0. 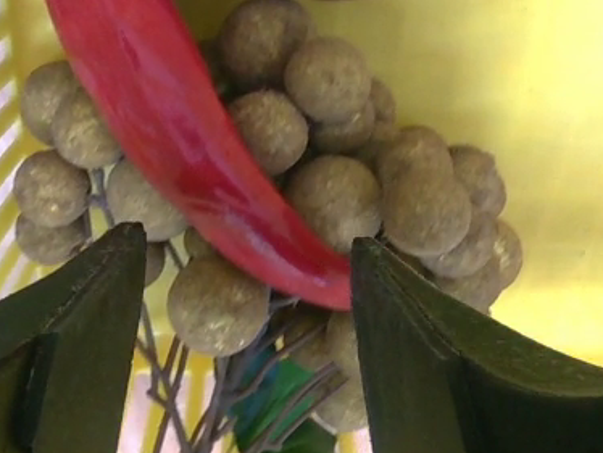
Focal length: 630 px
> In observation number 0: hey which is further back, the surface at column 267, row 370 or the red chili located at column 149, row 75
The surface at column 267, row 370.
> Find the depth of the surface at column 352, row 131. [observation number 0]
16.9 cm.
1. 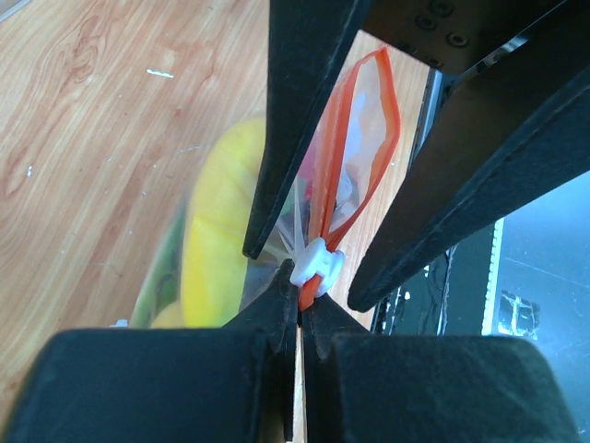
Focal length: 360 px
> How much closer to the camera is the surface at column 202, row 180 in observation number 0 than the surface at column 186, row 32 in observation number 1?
25.1 cm.
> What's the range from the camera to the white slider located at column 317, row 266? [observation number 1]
10.2 cm.
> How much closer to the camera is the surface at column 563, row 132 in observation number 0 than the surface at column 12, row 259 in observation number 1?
7.0 cm.
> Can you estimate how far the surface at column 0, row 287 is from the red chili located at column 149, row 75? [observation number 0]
9.5 cm.
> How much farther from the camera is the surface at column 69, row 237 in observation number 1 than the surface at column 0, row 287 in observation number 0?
12.6 cm.
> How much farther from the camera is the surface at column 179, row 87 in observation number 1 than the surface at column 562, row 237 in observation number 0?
12.2 cm.
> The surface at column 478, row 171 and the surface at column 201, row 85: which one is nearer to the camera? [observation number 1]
The surface at column 478, row 171.
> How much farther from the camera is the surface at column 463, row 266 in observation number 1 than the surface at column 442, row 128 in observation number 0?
19.1 cm.
